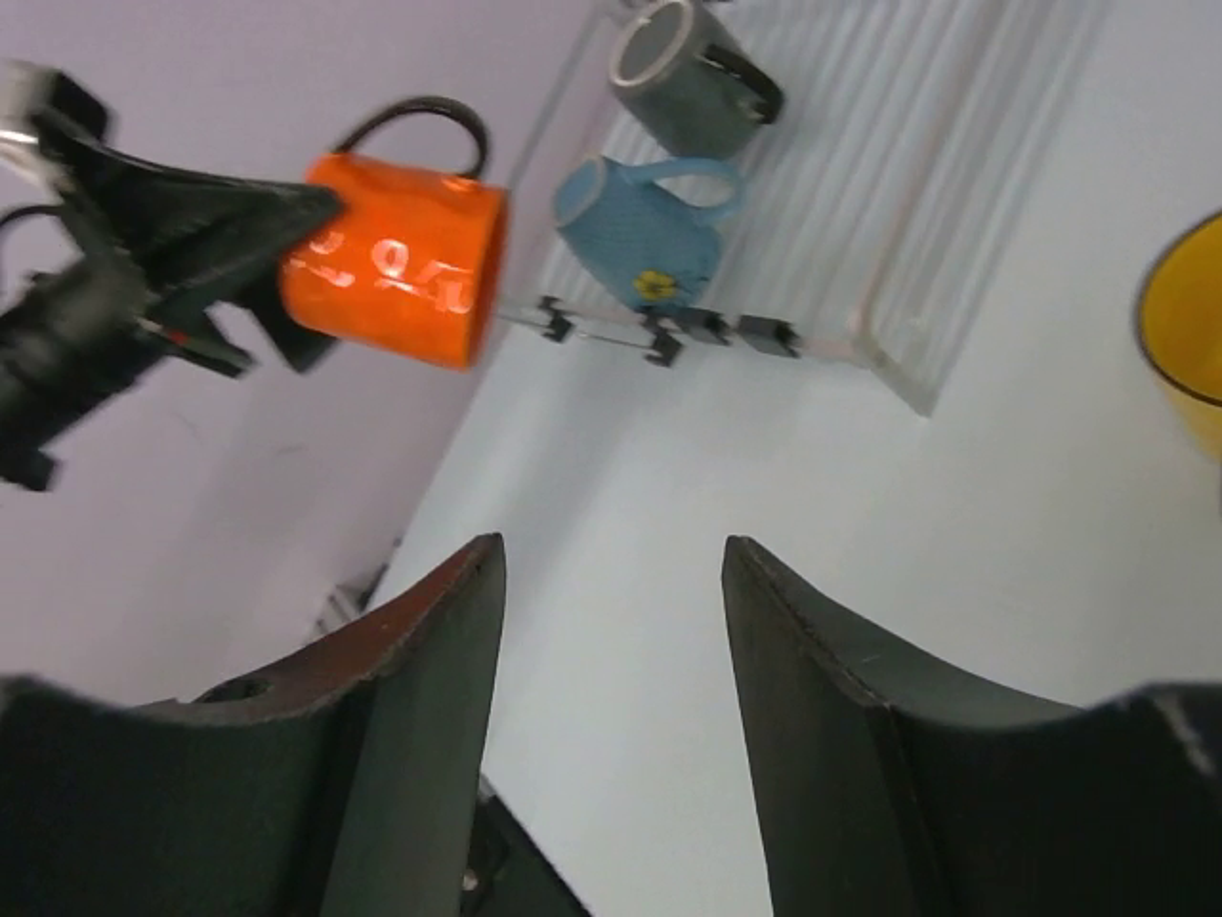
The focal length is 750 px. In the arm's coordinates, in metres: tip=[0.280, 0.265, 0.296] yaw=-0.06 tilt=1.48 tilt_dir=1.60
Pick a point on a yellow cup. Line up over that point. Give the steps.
Yellow cup: pixel (1180, 295)
Spot straight below the gripper: (1037, 747)
Gap right in the picture ≈ 0.114 m
Gap up in the picture ≈ 0.143 m
Picture right, in the arm's axes = (cos(yaw), sin(yaw)) = (cos(-0.06), sin(-0.06)) = (0.998, -0.060)
Picture up, in the arm's axes = (-sin(yaw), cos(yaw)) = (0.060, 0.998)
Move = gap right × picture right + gap up × picture up = 0.114 × (0.998, -0.060) + 0.143 × (0.060, 0.998) = (0.122, 0.136) m
Goal = tip + move = (0.280, 0.265) + (0.122, 0.136) = (0.402, 0.401) m
Length of the move = √(0.122² + 0.136²) = 0.183 m
Already lined up (within 0.02 m)? 0.183 ≥ 0.02, so no
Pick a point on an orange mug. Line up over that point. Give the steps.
Orange mug: pixel (401, 272)
Spot straight below the gripper: (1037, 747)
Gap right in the picture ≈ -0.131 m
Gap up in the picture ≈ 0.172 m
Picture right, in the arm's axes = (cos(yaw), sin(yaw)) = (cos(-0.06), sin(-0.06)) = (0.998, -0.060)
Picture up, in the arm's axes = (-sin(yaw), cos(yaw)) = (0.060, 0.998)
Move = gap right × picture right + gap up × picture up = -0.131 × (0.998, -0.060) + 0.172 × (0.060, 0.998) = (-0.120, 0.180) m
Goal = tip + move = (0.280, 0.265) + (-0.120, 0.180) = (0.160, 0.445) m
Length of the move = √((-0.120)² + 0.180²) = 0.216 m
Already lined up (within 0.02 m)? 0.216 ≥ 0.02, so no
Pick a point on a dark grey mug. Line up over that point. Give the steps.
Dark grey mug: pixel (684, 77)
Spot straight below the gripper: (1037, 747)
Gap right in the picture ≈ -0.068 m
Gap up in the picture ≈ 0.418 m
Picture right, in the arm's axes = (cos(yaw), sin(yaw)) = (cos(-0.06), sin(-0.06)) = (0.998, -0.060)
Picture up, in the arm's axes = (-sin(yaw), cos(yaw)) = (0.060, 0.998)
Move = gap right × picture right + gap up × picture up = -0.068 × (0.998, -0.060) + 0.418 × (0.060, 0.998) = (-0.043, 0.421) m
Goal = tip + move = (0.280, 0.265) + (-0.043, 0.421) = (0.237, 0.686) m
Length of the move = √((-0.043)² + 0.421²) = 0.423 m
Already lined up (within 0.02 m)? 0.423 ≥ 0.02, so no
